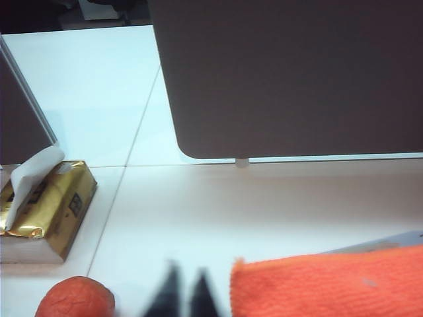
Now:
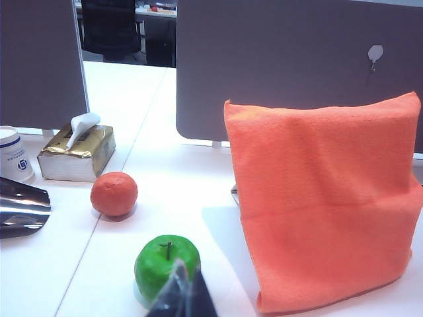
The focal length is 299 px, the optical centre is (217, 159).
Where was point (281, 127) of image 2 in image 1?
out of view
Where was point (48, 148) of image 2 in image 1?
out of view
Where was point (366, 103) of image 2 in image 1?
out of view
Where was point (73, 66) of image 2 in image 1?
[4, 81]
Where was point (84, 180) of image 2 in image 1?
[46, 262]
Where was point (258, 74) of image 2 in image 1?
[302, 56]
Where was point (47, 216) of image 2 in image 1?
out of view
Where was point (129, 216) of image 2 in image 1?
out of view
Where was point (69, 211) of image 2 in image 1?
out of view
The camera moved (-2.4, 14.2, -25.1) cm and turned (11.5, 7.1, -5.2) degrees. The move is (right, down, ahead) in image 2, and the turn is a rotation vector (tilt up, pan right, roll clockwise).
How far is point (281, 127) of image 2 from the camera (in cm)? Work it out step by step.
In image 1: out of view, so can't triangulate
Estimated depth ~ 35.6 cm
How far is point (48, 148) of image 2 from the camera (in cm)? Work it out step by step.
In image 1: out of view, so can't triangulate
Estimated depth ~ 55.3 cm
